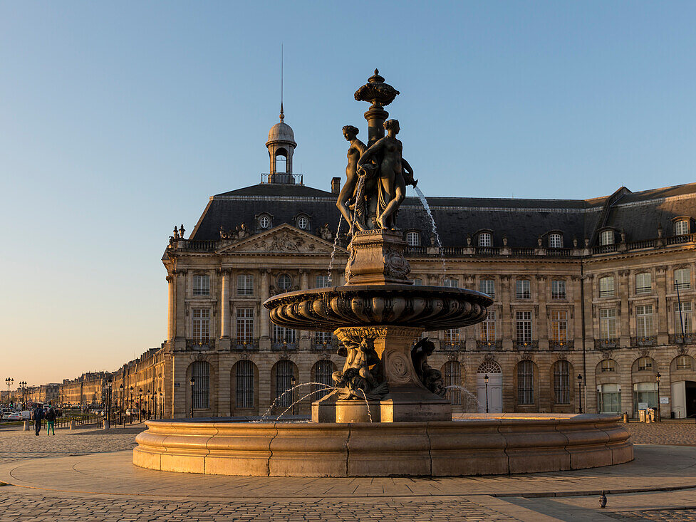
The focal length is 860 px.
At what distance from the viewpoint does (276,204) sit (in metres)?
66.2

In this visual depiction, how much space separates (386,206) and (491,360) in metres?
48.1

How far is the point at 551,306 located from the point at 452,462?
174 feet

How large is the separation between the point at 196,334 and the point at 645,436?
37.6 metres

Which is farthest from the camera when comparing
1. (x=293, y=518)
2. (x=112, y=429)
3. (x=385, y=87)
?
(x=112, y=429)

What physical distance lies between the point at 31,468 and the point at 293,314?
5946mm

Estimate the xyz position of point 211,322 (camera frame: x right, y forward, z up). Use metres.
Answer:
(-10.01, 63.10, -4.50)

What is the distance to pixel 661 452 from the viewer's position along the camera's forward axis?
19.1 meters

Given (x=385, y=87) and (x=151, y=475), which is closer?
(x=151, y=475)

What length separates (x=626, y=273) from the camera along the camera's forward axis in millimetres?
62293

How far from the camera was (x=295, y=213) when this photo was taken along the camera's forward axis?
6612 cm

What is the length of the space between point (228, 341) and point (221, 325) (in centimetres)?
128

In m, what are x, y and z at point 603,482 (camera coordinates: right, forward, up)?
(3.89, 13.06, -3.37)

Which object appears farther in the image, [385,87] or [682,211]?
[682,211]

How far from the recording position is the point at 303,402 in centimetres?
6131

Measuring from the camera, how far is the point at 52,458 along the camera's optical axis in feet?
65.8

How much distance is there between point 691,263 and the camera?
59.6m

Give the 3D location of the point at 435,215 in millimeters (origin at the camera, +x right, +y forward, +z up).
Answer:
(6881, 67452, 3581)

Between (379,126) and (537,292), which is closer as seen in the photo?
(379,126)

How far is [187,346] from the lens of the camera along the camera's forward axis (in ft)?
206

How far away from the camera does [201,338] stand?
207 ft

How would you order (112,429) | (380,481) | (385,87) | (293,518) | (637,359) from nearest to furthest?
(293,518)
(380,481)
(385,87)
(112,429)
(637,359)

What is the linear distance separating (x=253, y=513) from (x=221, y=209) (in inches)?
2223
